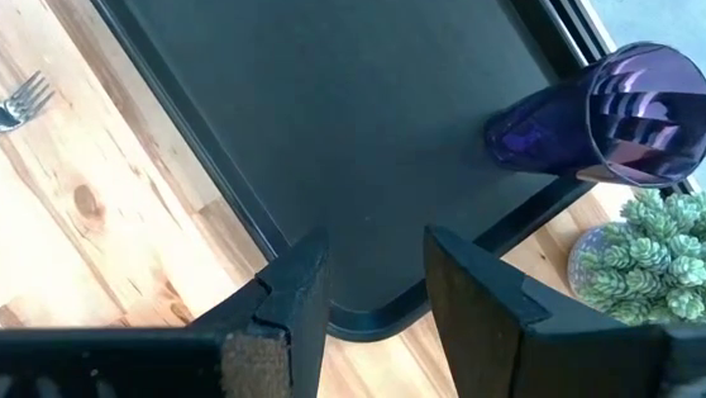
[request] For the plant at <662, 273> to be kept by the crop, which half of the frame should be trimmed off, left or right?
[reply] left
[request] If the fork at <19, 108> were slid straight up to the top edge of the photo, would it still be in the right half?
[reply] no
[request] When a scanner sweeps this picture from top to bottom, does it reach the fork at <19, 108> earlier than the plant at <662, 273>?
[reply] yes
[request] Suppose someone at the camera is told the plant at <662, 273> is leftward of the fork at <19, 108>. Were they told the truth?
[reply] no
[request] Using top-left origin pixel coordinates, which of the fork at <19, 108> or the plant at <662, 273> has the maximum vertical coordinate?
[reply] the plant
